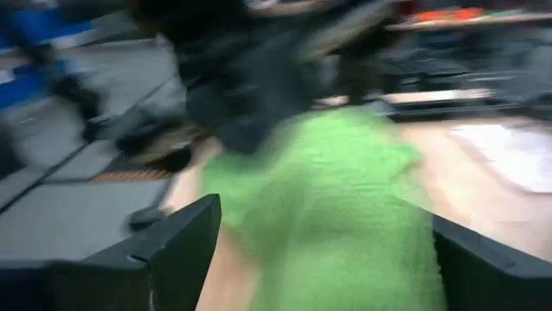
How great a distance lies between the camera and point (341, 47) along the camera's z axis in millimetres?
167

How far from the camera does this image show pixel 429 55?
326.0cm

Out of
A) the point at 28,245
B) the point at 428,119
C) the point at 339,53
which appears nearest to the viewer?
the point at 339,53

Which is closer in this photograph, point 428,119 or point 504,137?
point 504,137

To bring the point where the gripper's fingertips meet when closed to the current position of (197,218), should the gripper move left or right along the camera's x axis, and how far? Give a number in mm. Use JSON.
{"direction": "left", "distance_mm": 34}

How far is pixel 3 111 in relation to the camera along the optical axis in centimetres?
298.6

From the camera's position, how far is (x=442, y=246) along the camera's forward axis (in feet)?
0.242

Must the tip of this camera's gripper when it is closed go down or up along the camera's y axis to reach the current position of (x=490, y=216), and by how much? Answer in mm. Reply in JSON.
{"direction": "down", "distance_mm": 58}

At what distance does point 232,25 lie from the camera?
0.481 ft

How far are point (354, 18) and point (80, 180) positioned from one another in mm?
2484

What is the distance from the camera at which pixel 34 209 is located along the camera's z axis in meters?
1.839

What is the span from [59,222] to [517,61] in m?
4.469

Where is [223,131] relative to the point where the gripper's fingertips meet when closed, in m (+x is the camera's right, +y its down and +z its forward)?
(-0.037, -0.031, 0.029)

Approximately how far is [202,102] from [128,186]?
2113mm

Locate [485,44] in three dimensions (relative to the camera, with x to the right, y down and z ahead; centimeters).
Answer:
(242.7, -131.2, 323.8)

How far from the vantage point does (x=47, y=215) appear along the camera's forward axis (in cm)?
177.0

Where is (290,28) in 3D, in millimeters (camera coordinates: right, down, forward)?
(6, -64, 139)

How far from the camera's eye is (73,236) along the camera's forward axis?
1.578m

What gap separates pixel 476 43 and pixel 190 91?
4197 mm

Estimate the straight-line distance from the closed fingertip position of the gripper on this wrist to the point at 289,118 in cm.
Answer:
4.6

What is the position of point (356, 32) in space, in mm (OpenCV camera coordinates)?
(46, -72, 161)

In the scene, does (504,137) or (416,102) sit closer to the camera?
(504,137)

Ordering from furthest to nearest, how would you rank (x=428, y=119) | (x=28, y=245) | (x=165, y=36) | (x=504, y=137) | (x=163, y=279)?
(x=28, y=245) → (x=428, y=119) → (x=504, y=137) → (x=165, y=36) → (x=163, y=279)

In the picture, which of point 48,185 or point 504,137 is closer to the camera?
point 504,137

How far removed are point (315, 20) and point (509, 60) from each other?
12.881 feet

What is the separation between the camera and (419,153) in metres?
0.495
